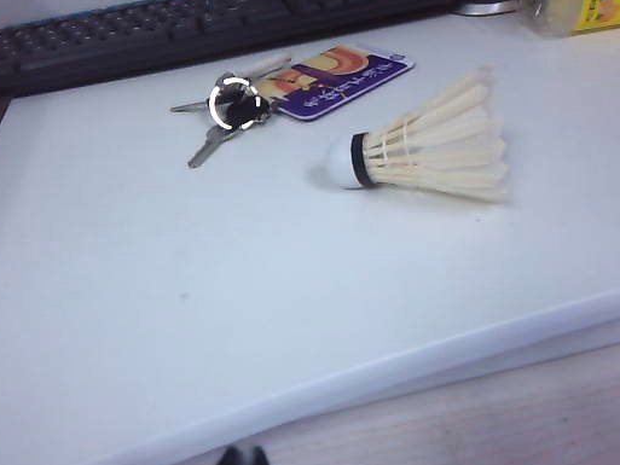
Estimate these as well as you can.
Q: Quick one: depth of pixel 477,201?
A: Looking through the camera, pixel 477,201 is about 26.5 centimetres away.
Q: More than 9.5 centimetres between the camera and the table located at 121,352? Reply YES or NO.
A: YES
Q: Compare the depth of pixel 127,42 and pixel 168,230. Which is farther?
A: Ranking pixel 127,42 and pixel 168,230 by depth, the farther comes out as pixel 127,42.
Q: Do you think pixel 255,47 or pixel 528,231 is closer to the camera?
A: Of pixel 255,47 and pixel 528,231, the camera is closer to pixel 528,231.
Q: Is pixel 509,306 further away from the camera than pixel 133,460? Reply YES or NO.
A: YES
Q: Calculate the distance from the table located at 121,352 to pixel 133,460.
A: The distance from the table located at 121,352 to pixel 133,460 is 4.6 centimetres.
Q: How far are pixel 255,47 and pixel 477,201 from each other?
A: A straight line from pixel 255,47 to pixel 477,201 would be 25.1 centimetres long.
